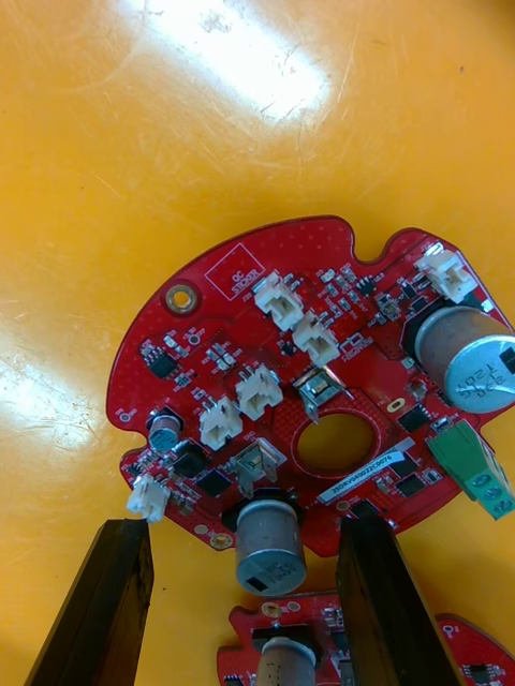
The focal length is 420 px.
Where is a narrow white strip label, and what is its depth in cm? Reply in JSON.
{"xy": [394, 453], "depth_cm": 10.0}
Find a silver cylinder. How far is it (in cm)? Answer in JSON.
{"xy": [268, 547], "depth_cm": 9.2}
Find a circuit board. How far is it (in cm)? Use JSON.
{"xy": [230, 348], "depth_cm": 8.7}
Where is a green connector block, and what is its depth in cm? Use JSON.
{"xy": [464, 453], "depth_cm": 9.1}
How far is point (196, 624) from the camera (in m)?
0.130
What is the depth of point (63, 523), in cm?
12.1
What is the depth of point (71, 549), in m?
0.124
